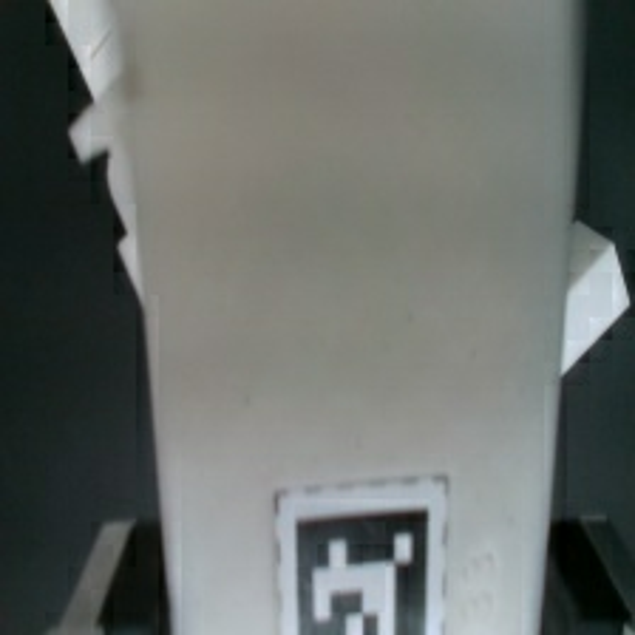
> What's the distance from my viewpoint to pixel 89,313?
~0.232 m.
> What depth does the camera see pixel 111,426 at?
~0.243 m.
> For this image, determine the depth of pixel 38,514.
~0.250 m.
> How much more distant from the viewpoint is pixel 613,398 than pixel 582,267?
~0.040 m.
